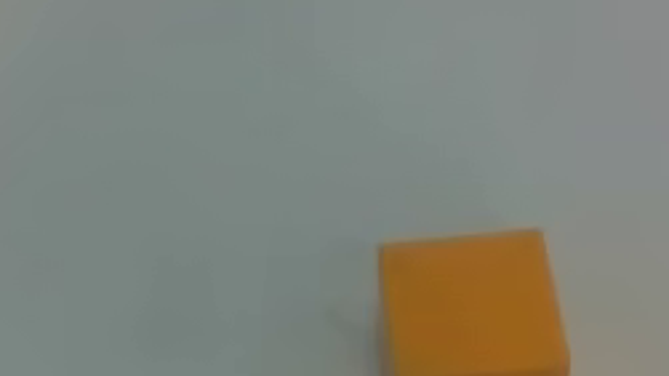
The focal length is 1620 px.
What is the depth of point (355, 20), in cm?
47.4
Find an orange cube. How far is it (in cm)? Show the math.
Location: (475, 337)
Edges: (384, 354), (562, 338)
Size in pixels = √((562 − 384)² + (354 − 338)²) = 179 px
Real size ≈ 4.0 cm
Depth = focal length × real size ÷ size in pixels = 1620 × 4.0 ÷ 179 = 36.2 cm
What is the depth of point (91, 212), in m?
0.438
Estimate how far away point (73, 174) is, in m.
0.447
